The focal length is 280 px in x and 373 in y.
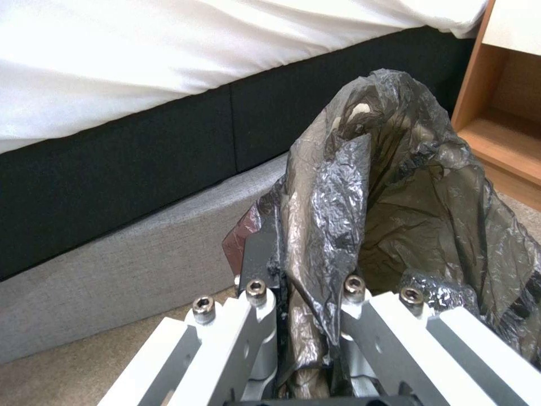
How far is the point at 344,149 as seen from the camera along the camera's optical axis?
135 mm

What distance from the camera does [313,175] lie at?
0.433ft

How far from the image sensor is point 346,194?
123 mm

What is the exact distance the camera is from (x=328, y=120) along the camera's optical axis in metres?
0.150

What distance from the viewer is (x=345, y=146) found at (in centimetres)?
13.7

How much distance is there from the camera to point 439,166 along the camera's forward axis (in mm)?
180

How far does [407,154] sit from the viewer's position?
0.580ft

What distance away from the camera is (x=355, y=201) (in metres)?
0.121

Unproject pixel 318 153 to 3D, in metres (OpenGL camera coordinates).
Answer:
(0.025, 0.020, -0.141)

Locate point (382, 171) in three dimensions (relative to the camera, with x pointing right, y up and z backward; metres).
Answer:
(0.075, 0.017, -0.181)

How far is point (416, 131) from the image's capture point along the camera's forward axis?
6.71 inches
